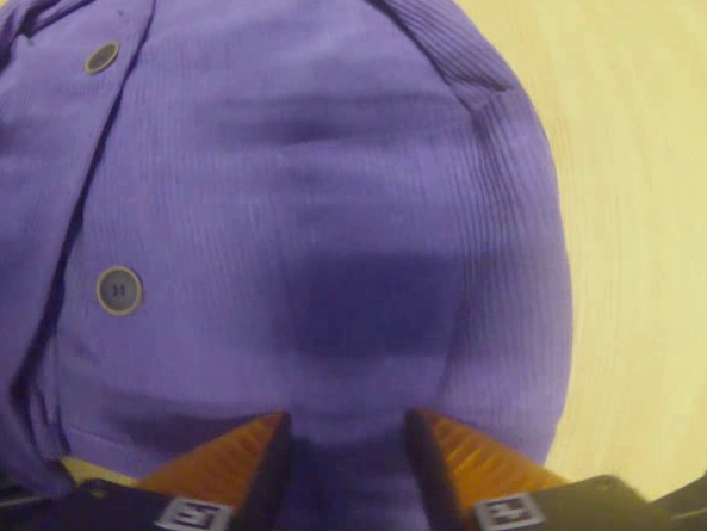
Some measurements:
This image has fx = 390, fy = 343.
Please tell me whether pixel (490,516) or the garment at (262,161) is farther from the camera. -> garment at (262,161)
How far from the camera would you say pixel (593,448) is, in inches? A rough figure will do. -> 5
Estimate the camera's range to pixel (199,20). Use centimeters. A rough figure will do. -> 14
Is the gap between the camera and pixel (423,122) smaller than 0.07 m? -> No.
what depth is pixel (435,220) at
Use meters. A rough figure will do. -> 0.13
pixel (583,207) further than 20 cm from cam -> No.
